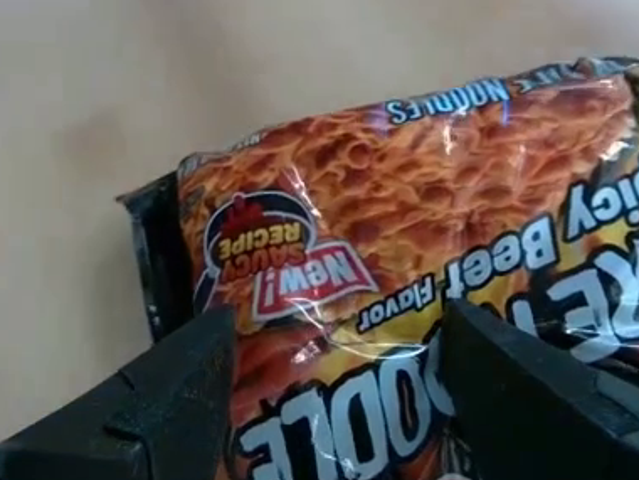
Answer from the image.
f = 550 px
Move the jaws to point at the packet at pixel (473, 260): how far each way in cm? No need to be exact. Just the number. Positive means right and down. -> [+2, -2]
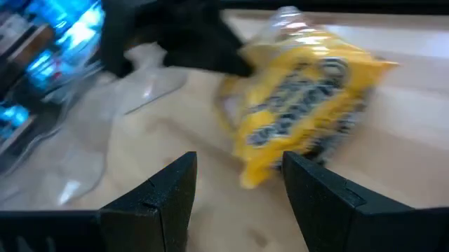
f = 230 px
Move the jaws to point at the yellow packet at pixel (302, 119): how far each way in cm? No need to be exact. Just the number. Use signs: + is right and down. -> [+5, +0]
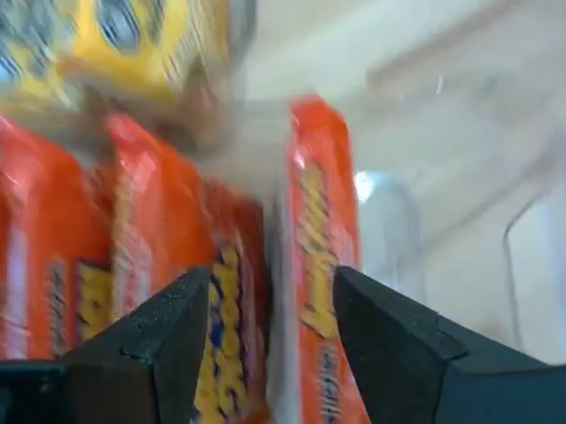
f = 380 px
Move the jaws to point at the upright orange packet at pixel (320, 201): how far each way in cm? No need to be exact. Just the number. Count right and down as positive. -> [+2, -1]
